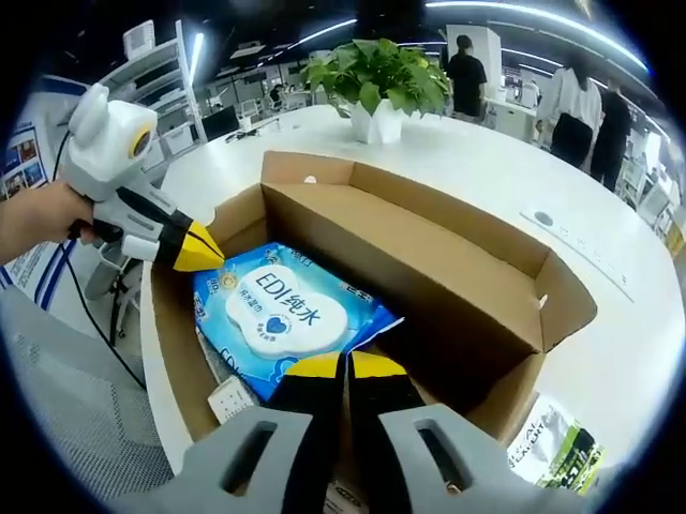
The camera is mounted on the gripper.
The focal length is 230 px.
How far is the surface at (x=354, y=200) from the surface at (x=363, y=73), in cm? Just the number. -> 37
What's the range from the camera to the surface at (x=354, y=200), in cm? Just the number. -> 24
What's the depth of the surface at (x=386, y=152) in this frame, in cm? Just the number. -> 50
